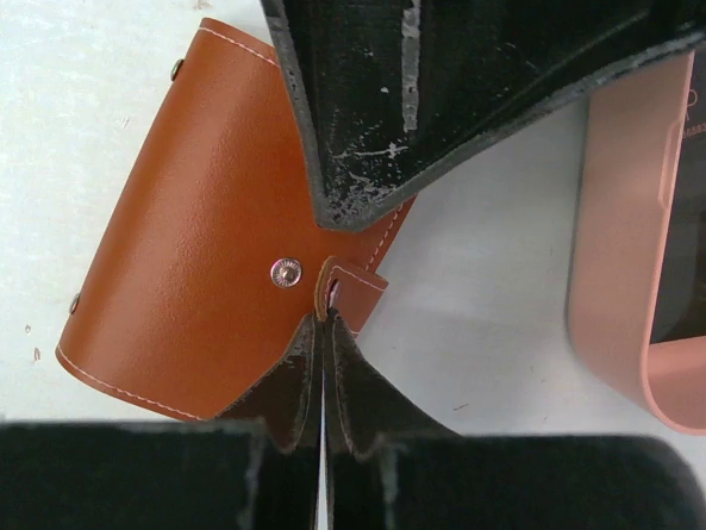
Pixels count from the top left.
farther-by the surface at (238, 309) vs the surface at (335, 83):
41 millimeters
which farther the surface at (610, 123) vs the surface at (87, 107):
the surface at (610, 123)
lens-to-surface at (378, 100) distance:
102 millimeters
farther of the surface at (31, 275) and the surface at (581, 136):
the surface at (581, 136)
